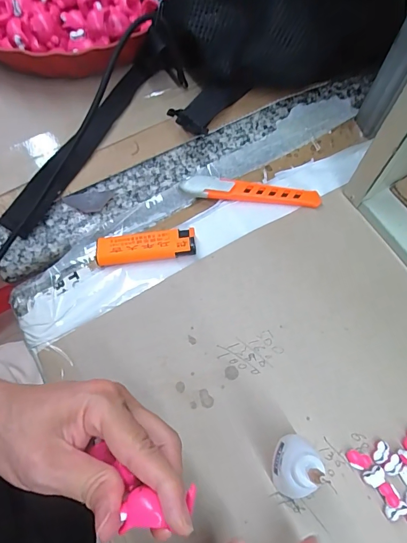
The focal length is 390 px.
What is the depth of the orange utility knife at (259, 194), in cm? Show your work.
Edges: (180, 184), (321, 202)
Physical size across the line of sight ~ 12.4 cm
Size in the image = sqrt((321 - 180)**2 + (202 - 184)**2) = 142 px
Depth = focal length * physical size / size in the image = 390 * 12.4 / 142 = 34.1 cm
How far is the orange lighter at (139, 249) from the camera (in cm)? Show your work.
Edges: (95, 253), (195, 240)
Physical size across the line of sight ~ 8.2 cm
Size in the image = sqrt((195 - 95)**2 + (253 - 240)**2) = 101 px
Depth = focal length * physical size / size in the image = 390 * 8.2 / 101 = 31.7 cm
